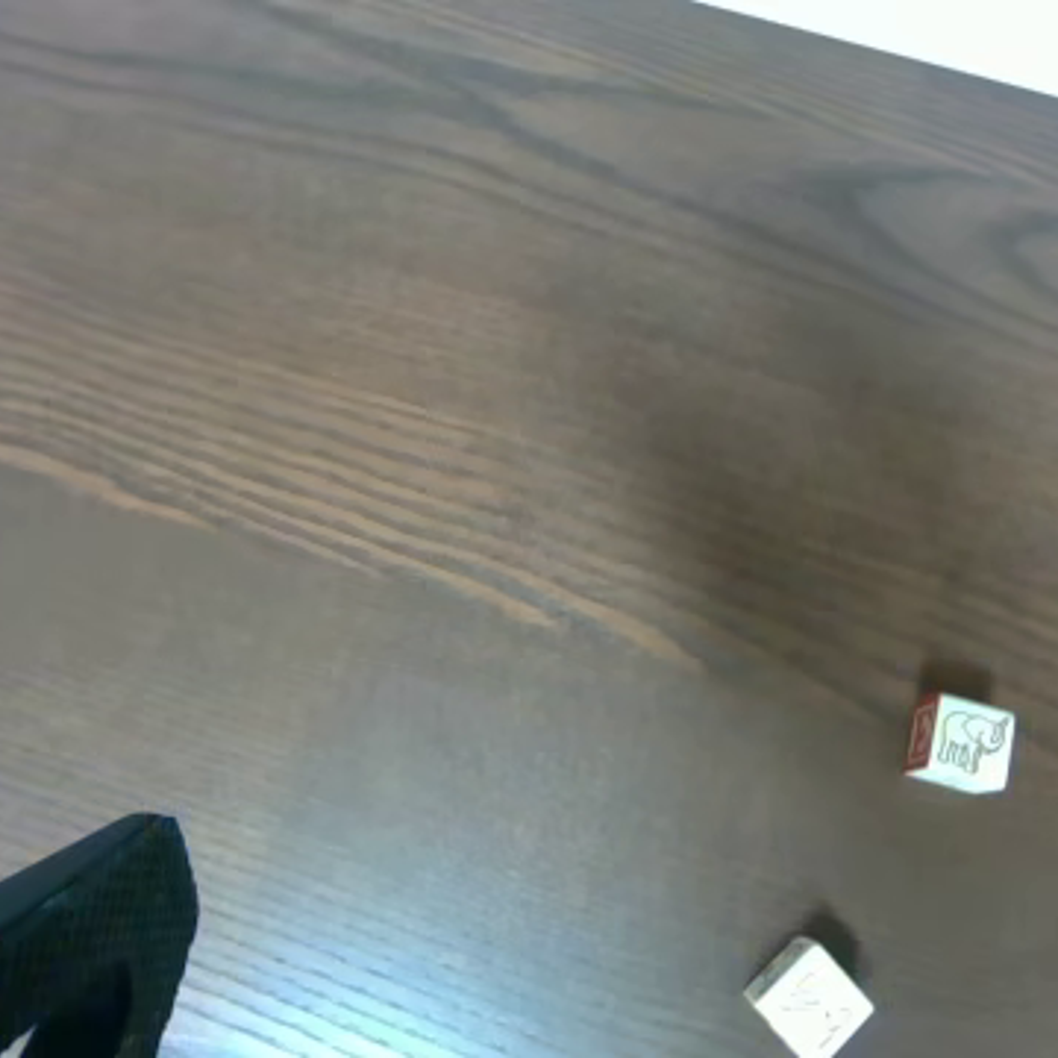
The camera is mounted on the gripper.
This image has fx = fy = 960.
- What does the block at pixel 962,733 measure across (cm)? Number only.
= 3.5
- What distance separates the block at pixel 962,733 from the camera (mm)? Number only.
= 364
